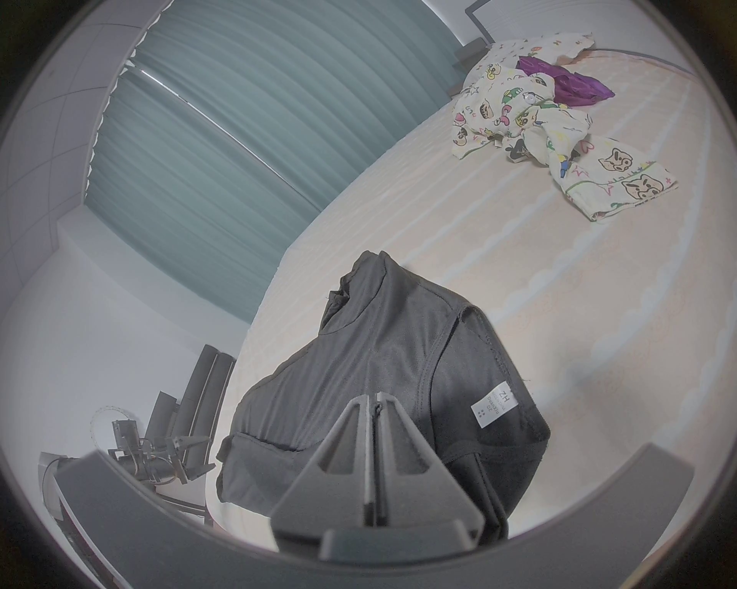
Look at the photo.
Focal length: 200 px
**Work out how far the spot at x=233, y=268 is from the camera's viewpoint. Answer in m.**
1.74

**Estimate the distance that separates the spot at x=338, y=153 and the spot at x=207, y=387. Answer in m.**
2.30

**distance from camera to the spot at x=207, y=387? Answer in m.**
1.46

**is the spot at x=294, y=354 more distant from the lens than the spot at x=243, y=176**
No

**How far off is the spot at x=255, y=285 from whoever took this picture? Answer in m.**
1.91

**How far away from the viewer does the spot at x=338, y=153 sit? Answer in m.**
1.23

